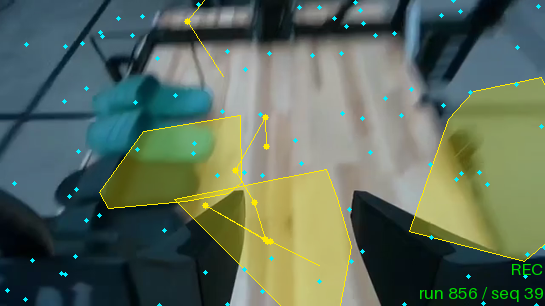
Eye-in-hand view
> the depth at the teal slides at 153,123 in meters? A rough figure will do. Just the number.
0.5
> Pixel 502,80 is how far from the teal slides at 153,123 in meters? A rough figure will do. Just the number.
2.4
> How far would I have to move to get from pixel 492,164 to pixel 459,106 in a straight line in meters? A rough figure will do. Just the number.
0.5
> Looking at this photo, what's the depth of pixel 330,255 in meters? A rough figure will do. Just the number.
0.5
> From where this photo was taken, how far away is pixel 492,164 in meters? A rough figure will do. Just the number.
1.6
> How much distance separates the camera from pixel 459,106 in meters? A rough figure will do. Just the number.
1.8
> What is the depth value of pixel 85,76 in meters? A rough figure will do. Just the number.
2.1
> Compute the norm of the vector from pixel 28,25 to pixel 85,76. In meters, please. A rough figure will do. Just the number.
1.1
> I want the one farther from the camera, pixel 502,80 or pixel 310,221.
pixel 502,80
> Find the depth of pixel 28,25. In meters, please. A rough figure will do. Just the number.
2.5
